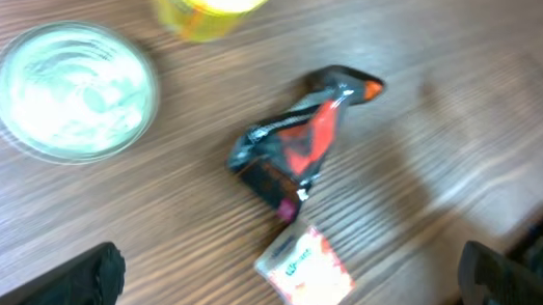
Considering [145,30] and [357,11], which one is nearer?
[145,30]

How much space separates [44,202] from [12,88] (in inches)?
2.89

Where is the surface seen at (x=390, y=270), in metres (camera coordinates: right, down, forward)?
(0.117, 0.115, 0.327)

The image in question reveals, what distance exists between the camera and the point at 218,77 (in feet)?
0.809

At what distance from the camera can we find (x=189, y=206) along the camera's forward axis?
0.808 feet

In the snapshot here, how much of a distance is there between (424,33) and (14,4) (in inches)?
12.87

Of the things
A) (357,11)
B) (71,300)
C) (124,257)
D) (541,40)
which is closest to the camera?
(71,300)

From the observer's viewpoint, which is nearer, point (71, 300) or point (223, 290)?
point (71, 300)

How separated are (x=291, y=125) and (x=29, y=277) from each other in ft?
0.623

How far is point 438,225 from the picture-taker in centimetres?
34.9

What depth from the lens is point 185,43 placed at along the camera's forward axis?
236mm

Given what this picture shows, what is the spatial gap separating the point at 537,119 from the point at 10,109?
528 mm

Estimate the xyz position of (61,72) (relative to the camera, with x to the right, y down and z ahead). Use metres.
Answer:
(-0.110, -0.043, 0.181)

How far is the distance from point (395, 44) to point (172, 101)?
21.0 cm

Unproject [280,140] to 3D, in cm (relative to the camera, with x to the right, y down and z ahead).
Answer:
(0.7, -0.9, 24.8)

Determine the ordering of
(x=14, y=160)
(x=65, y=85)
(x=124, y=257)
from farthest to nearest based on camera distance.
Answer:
(x=124, y=257) → (x=14, y=160) → (x=65, y=85)

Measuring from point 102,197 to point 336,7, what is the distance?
0.762 ft

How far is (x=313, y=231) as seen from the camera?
0.834ft

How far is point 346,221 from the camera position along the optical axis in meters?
0.301

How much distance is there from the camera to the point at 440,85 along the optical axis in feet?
1.102

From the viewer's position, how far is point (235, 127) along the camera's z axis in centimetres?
25.4

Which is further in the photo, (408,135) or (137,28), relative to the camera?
(408,135)

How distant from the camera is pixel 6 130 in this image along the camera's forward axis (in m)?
0.201
